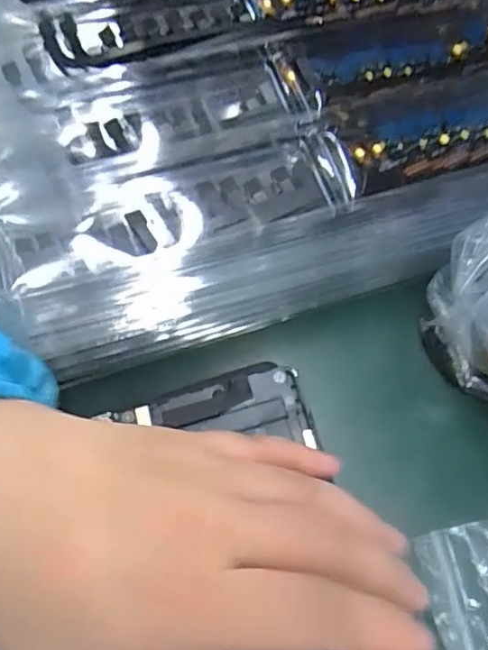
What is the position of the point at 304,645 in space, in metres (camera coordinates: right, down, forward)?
(0.016, 0.082, 0.144)

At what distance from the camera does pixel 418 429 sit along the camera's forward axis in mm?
237

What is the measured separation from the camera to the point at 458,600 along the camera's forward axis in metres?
0.21

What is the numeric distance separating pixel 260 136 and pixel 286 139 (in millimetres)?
10

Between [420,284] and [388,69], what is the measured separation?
0.10 meters

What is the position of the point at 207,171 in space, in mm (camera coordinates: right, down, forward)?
(-13, -59, 231)

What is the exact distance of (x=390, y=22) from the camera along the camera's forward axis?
0.26 metres

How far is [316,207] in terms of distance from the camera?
0.760 ft

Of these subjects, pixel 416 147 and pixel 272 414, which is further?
pixel 416 147

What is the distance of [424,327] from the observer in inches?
9.88

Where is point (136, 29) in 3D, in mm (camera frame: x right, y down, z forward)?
(-44, -123, 255)

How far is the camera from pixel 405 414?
24.0cm

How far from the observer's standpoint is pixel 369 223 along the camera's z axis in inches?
9.20

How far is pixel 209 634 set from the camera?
0.475 ft

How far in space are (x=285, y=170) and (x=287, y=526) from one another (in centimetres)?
13.7

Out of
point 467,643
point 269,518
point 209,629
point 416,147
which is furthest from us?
point 416,147

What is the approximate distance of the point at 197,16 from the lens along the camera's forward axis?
0.26 metres

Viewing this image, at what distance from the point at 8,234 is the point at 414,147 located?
16.6 centimetres

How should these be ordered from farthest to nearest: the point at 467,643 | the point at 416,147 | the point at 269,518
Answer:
the point at 416,147 → the point at 467,643 → the point at 269,518

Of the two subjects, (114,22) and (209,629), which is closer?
(209,629)

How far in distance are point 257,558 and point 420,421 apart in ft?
0.37

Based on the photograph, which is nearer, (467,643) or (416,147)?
(467,643)

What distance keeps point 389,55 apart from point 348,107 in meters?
0.04
